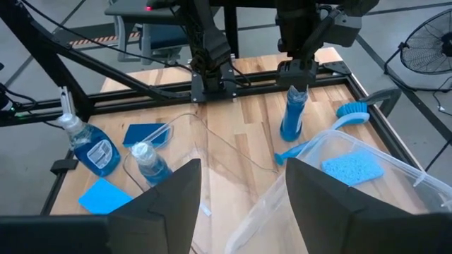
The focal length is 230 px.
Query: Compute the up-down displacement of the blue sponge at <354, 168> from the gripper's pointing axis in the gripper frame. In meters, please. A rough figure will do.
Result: 0.18 metres down
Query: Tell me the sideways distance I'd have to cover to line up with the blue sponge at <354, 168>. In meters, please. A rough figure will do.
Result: 0.25 metres right
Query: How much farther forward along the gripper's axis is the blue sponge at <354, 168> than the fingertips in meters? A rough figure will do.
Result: 0.30 metres
